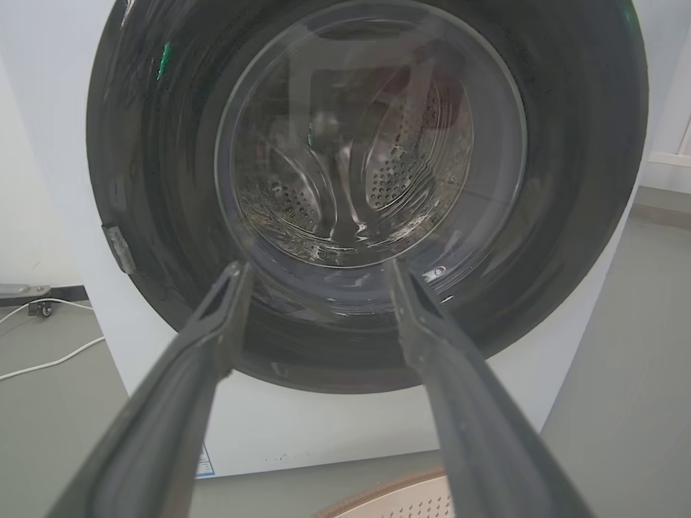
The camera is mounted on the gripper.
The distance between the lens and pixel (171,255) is 322 millimetres.
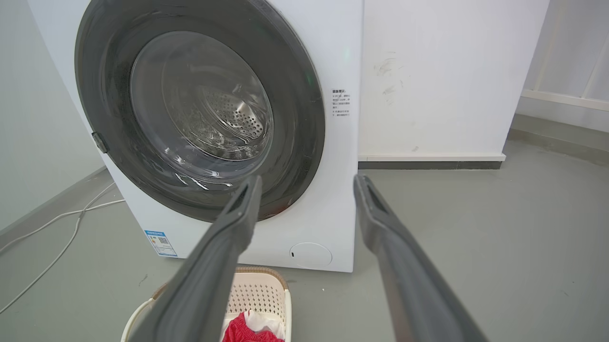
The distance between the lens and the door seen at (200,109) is 514 millimetres.
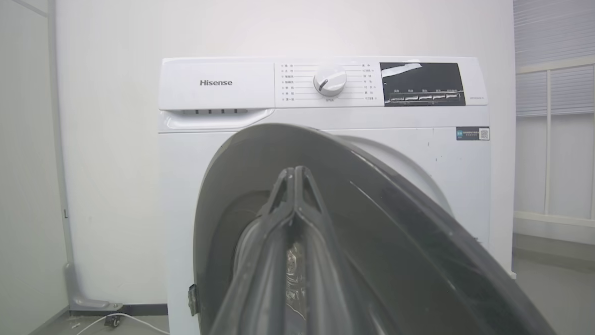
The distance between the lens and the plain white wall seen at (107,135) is 959 millimetres.
